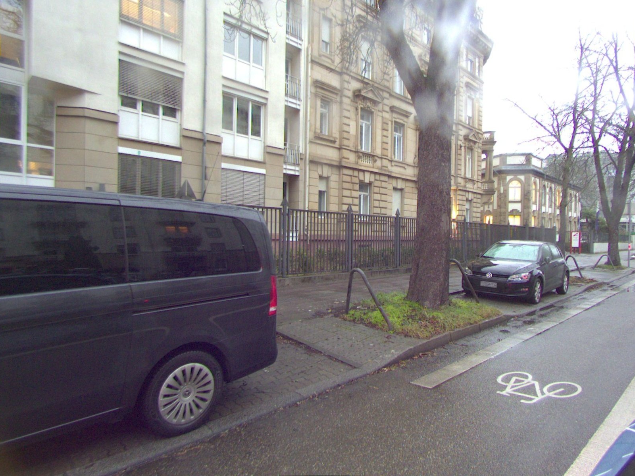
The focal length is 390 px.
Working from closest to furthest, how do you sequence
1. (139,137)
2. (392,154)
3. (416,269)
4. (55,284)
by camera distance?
(55,284), (416,269), (139,137), (392,154)

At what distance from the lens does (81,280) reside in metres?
2.62

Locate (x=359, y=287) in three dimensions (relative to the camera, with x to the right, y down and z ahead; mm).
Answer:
(1079, 1207, 10039)

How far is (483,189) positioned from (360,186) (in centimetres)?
1287

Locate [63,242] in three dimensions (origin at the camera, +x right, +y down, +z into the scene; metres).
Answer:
(-1.62, 0.03, 2.55)

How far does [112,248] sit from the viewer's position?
277cm

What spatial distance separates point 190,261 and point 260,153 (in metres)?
14.3

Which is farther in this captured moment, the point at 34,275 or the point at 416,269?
the point at 416,269

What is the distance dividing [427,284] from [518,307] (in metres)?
2.92

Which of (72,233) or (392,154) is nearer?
(72,233)

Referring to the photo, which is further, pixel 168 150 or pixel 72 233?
pixel 168 150

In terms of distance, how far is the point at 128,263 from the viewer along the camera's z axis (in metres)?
2.83

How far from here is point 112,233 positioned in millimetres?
2775

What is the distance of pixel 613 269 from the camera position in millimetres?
18673

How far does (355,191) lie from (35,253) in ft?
61.4

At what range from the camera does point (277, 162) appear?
17.3m

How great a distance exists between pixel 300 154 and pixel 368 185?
17.6 ft

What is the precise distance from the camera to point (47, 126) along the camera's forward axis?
1427 cm

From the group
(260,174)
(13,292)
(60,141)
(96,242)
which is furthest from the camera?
(260,174)

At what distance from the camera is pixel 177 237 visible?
3023mm

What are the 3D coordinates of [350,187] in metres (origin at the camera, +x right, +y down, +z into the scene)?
(1.73, -2.51, 20.43)

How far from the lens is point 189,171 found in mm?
14540

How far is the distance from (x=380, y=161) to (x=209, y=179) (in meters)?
10.7
